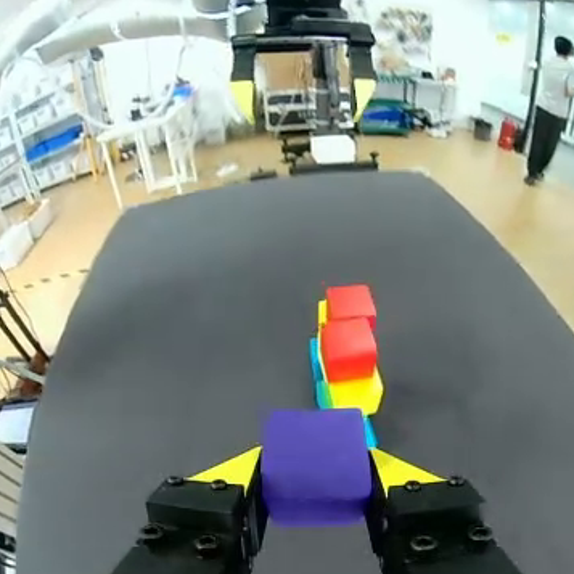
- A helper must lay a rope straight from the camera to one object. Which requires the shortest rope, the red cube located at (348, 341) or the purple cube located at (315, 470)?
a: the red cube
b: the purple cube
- b
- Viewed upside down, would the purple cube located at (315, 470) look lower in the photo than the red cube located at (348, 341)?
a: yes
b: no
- b
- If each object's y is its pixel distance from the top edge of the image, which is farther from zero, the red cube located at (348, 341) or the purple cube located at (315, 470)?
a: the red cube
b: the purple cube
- b
